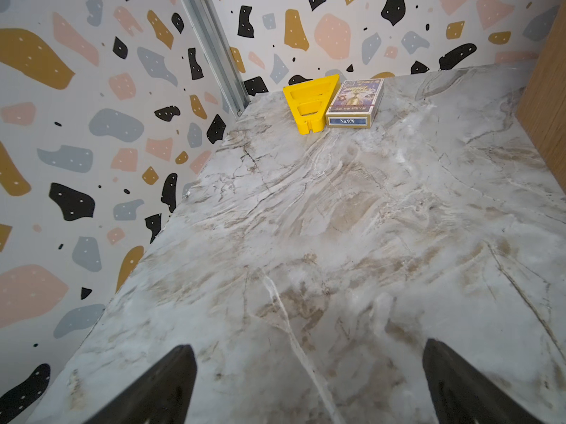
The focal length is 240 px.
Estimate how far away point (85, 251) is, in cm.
27.0
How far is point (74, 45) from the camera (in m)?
0.250
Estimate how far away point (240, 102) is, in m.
0.470
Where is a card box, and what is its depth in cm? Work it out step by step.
Pixel: (356, 102)
Endpoints: (331, 103), (378, 104)
Span in pixels = √((378 - 331)² + (104 - 103)²) = 47 px
Real span ≈ 6.4 cm
Distance = focal length × real span / span in pixels = 240 × 6.4 / 47 = 32.7 cm
